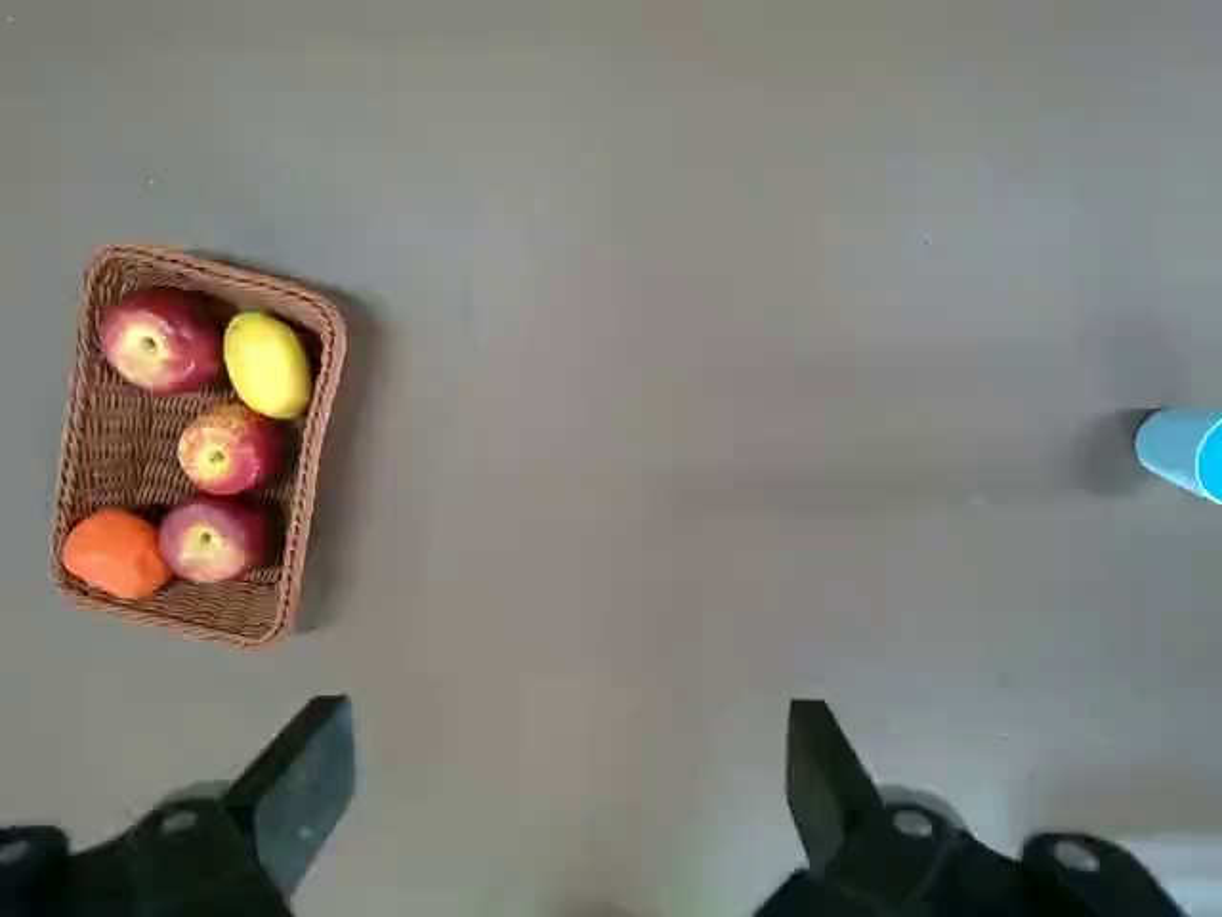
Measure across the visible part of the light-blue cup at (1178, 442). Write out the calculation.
True size: about 6.1 cm
Edges: (1178, 409), (1178, 484)
Size in the image = 484 - 409 = 75 px
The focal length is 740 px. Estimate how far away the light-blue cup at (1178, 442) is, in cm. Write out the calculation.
Distance from the camera = focal length * true size / size in the image = 740 * 6.1 / 75 = 60.2 cm
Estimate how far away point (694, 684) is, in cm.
68.2
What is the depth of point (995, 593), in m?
0.666
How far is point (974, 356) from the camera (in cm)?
62.1
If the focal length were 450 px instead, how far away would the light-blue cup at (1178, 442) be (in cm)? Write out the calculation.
Distance from the camera = focal length * true size / size in the image = 450 * 6.1 / 75 = 36.6 cm
